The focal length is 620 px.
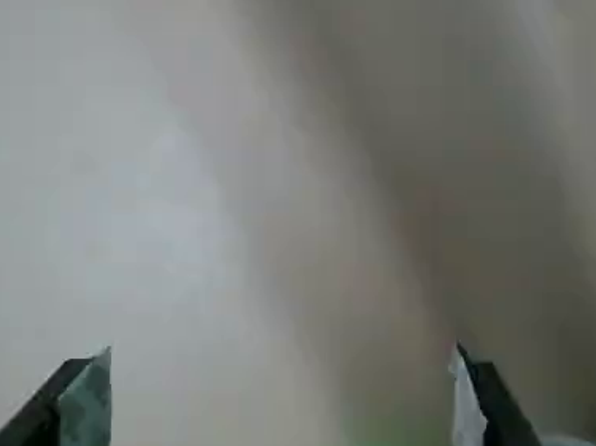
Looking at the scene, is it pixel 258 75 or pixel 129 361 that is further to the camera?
pixel 129 361

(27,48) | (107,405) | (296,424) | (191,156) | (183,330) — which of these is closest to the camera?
(107,405)

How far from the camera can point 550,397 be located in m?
0.689

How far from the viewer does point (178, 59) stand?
0.495 m

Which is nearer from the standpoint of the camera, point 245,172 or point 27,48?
point 27,48

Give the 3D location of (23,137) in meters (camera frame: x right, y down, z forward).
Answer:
(-0.221, -0.069, 0.497)

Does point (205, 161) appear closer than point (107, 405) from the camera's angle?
No

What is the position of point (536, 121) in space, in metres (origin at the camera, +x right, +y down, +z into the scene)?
(0.225, -0.096, 0.569)

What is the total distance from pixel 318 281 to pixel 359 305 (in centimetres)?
5.0

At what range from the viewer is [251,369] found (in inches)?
24.01

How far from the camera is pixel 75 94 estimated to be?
1.613ft

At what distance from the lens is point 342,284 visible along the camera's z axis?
23.39 inches

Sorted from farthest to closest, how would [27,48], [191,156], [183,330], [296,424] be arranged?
[296,424]
[183,330]
[191,156]
[27,48]

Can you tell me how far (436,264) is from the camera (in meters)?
0.603

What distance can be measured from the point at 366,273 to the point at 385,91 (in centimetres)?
17.5

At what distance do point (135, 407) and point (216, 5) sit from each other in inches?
14.86

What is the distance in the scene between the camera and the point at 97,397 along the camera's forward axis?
145mm

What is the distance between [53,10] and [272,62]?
0.574 ft

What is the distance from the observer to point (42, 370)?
57.2 cm

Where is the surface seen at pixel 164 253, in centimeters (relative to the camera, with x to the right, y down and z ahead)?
(-11.7, 2.6, 55.2)

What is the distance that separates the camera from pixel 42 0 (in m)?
0.463

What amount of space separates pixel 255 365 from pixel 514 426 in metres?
0.514
